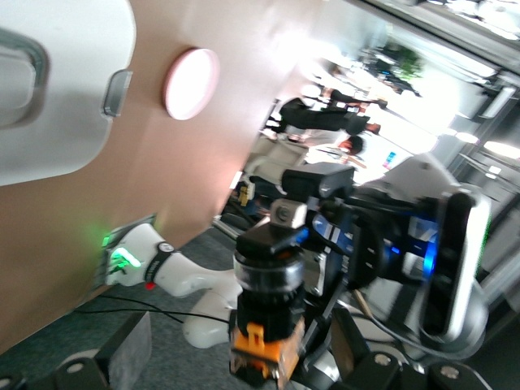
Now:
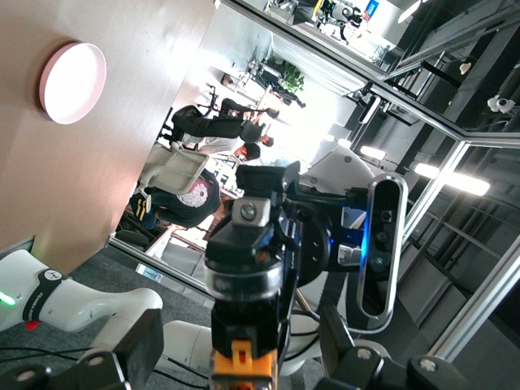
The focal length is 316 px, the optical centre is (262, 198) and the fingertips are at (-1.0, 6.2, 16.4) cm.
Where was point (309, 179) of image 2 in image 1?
[382, 184]
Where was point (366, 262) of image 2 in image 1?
[431, 279]
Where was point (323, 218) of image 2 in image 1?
[384, 225]
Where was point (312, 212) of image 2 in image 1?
[371, 218]
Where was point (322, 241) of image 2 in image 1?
[379, 249]
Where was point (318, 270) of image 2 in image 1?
[373, 277]
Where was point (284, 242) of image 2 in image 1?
[329, 245]
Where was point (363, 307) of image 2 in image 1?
[423, 324]
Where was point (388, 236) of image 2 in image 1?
[459, 255]
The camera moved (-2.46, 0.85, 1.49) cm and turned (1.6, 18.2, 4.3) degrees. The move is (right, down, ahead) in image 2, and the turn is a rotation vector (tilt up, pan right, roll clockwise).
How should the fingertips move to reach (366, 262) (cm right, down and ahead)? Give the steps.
Same point in image 1: (431, 279)
Lens distortion: small
Corrected for the turn = (431, 279) rotated by (-1.6, -18.2, -4.3) degrees = (323, 271)
Parallax in x = 323 - 366 = -43 px
Pixels from centre = 323 - 262 = 61 px
Depth = (focal length * move right - pixels from centre * move ahead) / parallax = (316 * (-2.46) - 61 * 1.49) / (-43) = (-777.36 - 90.89) / (-43) = -868.25 / (-43) = 20.2 cm
Right of the camera = (x - centre x) * depth / focal length = (366 - 262) * 20.2 / 316 = 6.6 cm
Down from the camera = (y - centre y) * depth / focal length = (262 - 198) * 20.2 / 316 = 4.1 cm
Offset = (right, down, depth) - fingertips = (6.6, 4.1, 20.2) - (-1.0, 6.2, 16.4) = (7.6, -2.1, 3.8) cm
Would the fingertips close on that exact spot? no
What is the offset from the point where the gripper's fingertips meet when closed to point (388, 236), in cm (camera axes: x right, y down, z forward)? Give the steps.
Same point in image 1: (459, 255)
Lens distortion: small
Corrected for the turn = (459, 255) rotated by (-1.6, -18.2, -4.3) degrees = (343, 247)
Parallax in x = 343 - 388 = -45 px
Pixels from centre = 343 - 262 = 81 px
Depth = (focal length * move right - pixels from centre * move ahead) / parallax = (316 * (-2.46) - 81 * 1.49) / (-45) = (-777.36 - 120.69) / (-45) = -898.05 / (-45) = 20.0 cm
Right of the camera = (x - centre x) * depth / focal length = (388 - 262) * 20.0 / 316 = 8.0 cm
Down from the camera = (y - centre y) * depth / focal length = (236 - 198) * 20.0 / 316 = 2.4 cm
Offset = (right, down, depth) - fingertips = (8.0, 2.4, 20.0) - (-1.0, 6.2, 16.4) = (9.0, -3.8, 3.6) cm
Would the fingertips close on that exact spot? no
